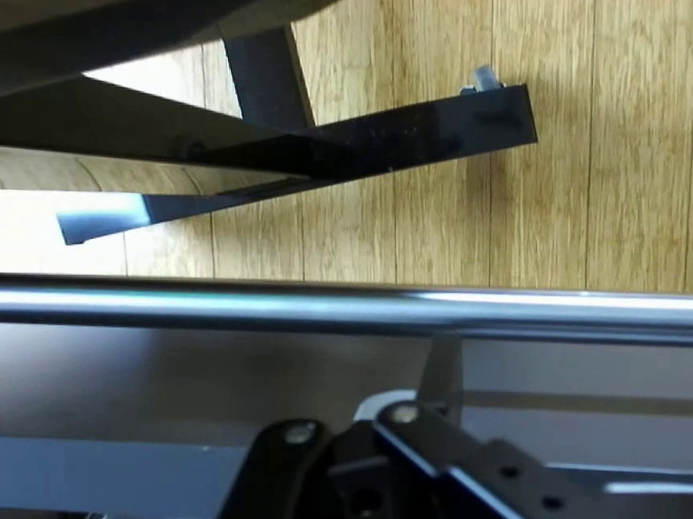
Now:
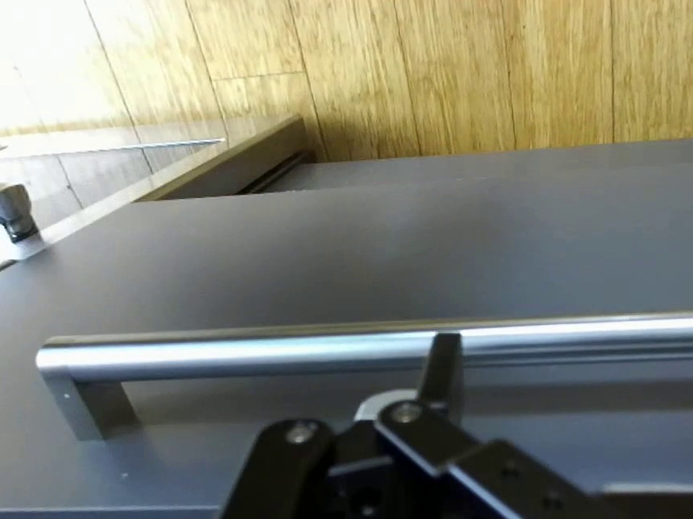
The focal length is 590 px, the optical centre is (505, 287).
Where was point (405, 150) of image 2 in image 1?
hidden
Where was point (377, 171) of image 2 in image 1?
hidden
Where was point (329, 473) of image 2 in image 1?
on the gripper
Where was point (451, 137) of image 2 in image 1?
hidden
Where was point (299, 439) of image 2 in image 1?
on the gripper
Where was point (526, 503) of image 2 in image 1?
on the gripper
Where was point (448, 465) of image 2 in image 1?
on the gripper
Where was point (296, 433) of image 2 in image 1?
on the gripper
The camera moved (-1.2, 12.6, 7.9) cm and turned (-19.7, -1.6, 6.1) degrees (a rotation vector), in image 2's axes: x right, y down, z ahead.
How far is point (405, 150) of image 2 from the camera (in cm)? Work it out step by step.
Same point in image 1: hidden, so can't triangulate
Depth by eye: about 85.0 cm
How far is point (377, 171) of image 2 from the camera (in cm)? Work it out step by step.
Same point in image 1: hidden, so can't triangulate
Depth by eye: about 72.1 cm
